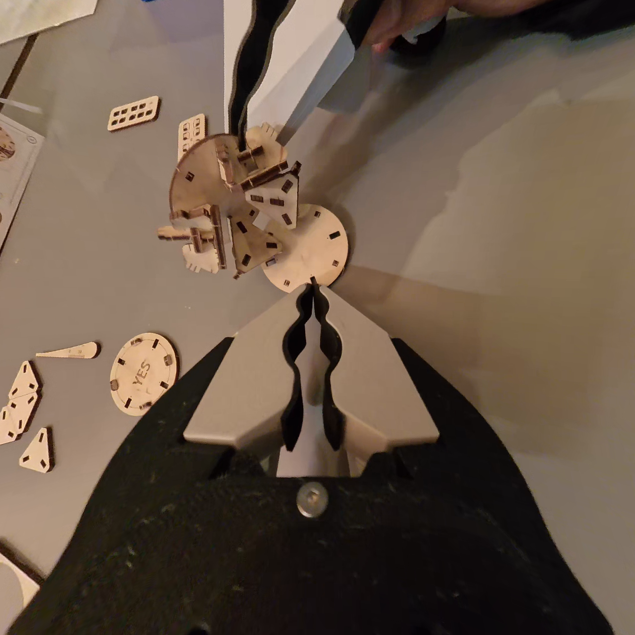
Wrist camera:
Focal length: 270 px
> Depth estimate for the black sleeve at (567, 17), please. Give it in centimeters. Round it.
14 cm.
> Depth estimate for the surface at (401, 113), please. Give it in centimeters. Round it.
17 cm.
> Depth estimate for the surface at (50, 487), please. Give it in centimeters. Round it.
18 cm.
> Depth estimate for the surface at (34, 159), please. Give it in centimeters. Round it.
27 cm.
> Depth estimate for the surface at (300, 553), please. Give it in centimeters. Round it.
4 cm.
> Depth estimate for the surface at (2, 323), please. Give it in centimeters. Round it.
23 cm.
